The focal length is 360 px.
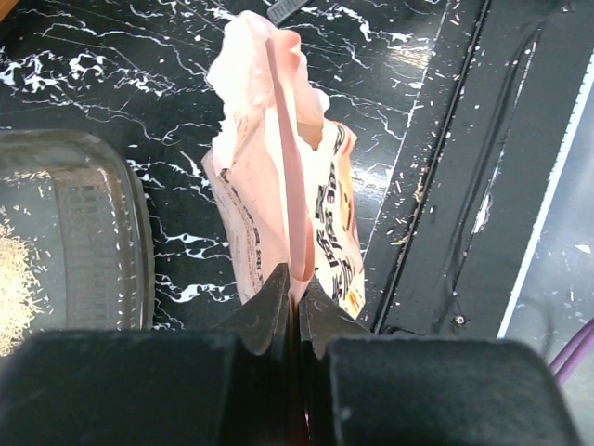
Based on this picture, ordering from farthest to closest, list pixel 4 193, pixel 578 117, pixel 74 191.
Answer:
pixel 4 193 → pixel 578 117 → pixel 74 191

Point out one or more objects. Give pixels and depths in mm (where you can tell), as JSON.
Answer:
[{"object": "box", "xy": [94, 233], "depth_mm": 333}, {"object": "bag", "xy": [279, 177]}]

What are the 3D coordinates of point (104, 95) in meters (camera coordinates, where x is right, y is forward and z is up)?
(-0.225, 0.416, 0.152)

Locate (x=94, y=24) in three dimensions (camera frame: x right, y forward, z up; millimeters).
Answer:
(-237, 416, 235)

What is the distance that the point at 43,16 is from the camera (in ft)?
1.38

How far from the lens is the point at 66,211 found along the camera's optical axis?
33.6 centimetres

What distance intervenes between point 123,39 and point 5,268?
29.6 centimetres

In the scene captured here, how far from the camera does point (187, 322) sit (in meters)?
0.41

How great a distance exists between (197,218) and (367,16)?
296mm

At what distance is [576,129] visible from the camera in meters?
0.39

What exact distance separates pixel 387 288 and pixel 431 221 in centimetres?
8.9

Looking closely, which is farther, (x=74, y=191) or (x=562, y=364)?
(x=562, y=364)

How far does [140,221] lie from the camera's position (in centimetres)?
34.7

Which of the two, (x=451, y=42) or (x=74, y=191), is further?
(x=451, y=42)

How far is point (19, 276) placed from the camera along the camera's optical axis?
0.41 metres

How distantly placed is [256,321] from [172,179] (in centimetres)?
36.1

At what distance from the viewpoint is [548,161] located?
0.39 metres

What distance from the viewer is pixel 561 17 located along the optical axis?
385mm
